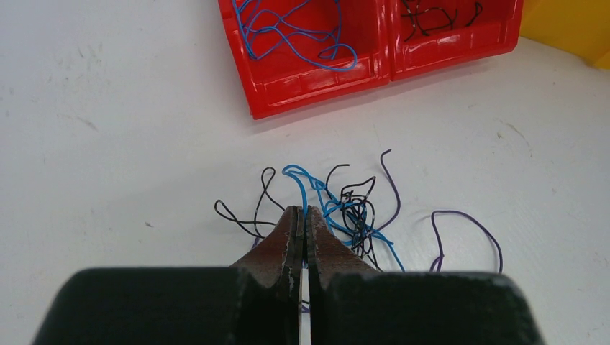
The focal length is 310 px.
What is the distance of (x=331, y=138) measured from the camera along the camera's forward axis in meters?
0.27

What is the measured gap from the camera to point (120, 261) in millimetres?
239

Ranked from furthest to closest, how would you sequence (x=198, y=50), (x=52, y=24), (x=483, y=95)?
(x=52, y=24)
(x=198, y=50)
(x=483, y=95)

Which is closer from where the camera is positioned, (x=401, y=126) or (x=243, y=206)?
(x=243, y=206)

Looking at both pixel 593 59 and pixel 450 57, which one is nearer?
pixel 450 57

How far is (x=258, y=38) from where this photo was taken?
315 mm

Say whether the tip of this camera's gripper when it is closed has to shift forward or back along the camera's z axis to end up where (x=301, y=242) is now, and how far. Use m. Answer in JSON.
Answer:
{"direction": "back", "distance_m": 0.048}

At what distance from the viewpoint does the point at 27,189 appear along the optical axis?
26.3 centimetres

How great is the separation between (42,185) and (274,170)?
0.20m

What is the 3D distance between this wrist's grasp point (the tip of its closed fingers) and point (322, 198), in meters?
0.11

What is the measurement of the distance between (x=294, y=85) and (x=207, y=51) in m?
0.12

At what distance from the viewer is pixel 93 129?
28.4 cm

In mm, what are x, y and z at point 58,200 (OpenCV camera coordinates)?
(-207, 19, 259)

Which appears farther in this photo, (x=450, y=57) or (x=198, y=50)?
(x=198, y=50)

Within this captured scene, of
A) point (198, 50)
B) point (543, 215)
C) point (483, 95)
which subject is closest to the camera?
point (543, 215)

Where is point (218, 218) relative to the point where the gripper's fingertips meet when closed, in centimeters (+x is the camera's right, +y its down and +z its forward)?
(-6.8, 1.5, 10.0)

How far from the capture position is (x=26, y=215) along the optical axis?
0.26 meters

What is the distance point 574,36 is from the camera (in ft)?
0.93

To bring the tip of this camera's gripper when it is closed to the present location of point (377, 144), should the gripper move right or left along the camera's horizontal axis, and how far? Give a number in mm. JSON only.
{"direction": "right", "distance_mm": 64}

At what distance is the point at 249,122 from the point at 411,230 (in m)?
0.17

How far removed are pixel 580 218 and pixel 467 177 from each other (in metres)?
0.09

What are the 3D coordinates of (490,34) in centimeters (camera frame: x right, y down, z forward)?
(16.1, -12.5, 26.2)

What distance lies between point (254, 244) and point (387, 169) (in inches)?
4.93

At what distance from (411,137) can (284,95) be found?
0.384 ft

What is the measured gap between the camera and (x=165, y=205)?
0.834 ft

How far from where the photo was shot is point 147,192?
10.21 inches

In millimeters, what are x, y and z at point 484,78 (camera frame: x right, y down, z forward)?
(173, -96, 293)
